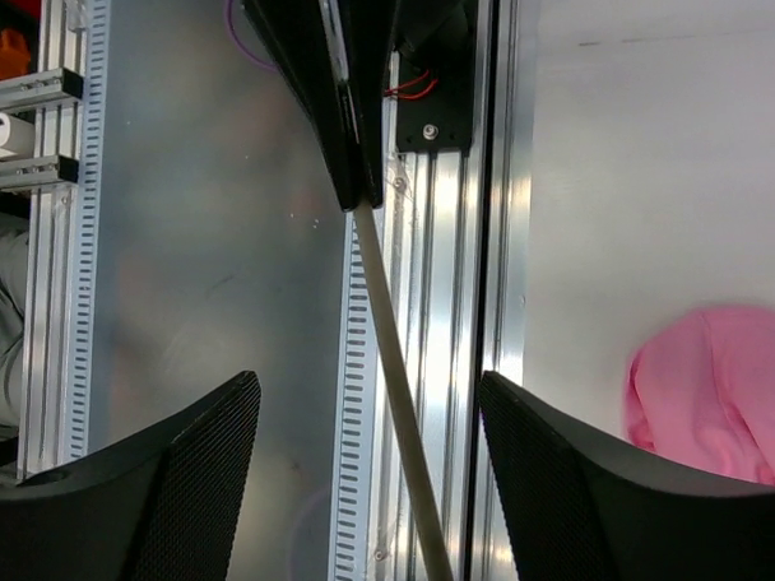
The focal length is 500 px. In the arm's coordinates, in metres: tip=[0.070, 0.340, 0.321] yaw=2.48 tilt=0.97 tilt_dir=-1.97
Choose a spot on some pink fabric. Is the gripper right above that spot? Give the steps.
Pink fabric: pixel (700, 394)
Spot straight below the gripper: (494, 348)
Offset right in the picture ≈ 0.151 m
Offset up in the picture ≈ -0.032 m
Picture right, in the arm's axes = (cos(yaw), sin(yaw)) = (cos(2.48), sin(2.48)) = (-0.789, 0.614)
Picture up, in the arm's axes = (-sin(yaw), cos(yaw)) = (-0.614, -0.789)
Move = offset right × picture right + offset up × picture up = 0.151 × (-0.789, 0.614) + (-0.032) × (-0.614, -0.789) = (-0.099, 0.118) m
New position = tip + move = (0.070, 0.340) + (-0.099, 0.118) = (-0.029, 0.458) m
Distance to move = √((-0.099)² + 0.118²) = 0.154 m
Lined up (within 0.02 m)? 0.154 ≥ 0.02, so no
